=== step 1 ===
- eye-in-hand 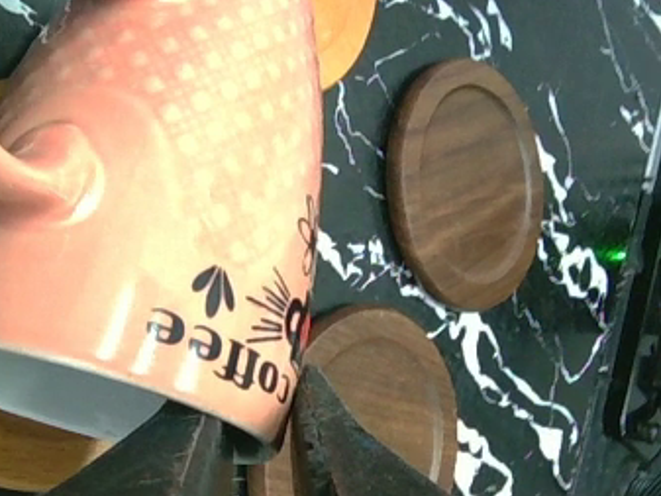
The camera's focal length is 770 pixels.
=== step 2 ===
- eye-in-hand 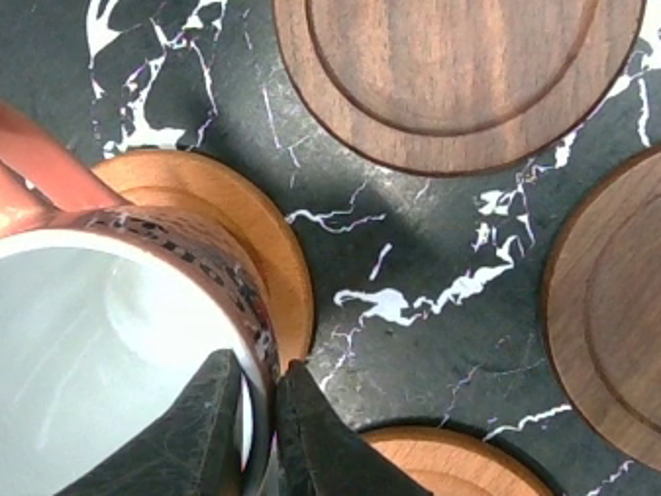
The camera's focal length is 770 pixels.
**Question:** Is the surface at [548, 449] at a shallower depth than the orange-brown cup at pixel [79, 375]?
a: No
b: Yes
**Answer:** a

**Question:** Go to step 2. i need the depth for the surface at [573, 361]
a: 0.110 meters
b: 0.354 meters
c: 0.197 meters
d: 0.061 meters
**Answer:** c

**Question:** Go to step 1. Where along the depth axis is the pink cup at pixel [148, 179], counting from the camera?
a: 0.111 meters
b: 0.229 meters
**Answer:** a

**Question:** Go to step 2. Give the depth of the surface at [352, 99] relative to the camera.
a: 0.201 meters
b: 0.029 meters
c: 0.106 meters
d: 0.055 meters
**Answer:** a

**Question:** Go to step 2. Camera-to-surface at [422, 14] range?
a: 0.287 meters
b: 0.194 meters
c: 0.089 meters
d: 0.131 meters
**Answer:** b

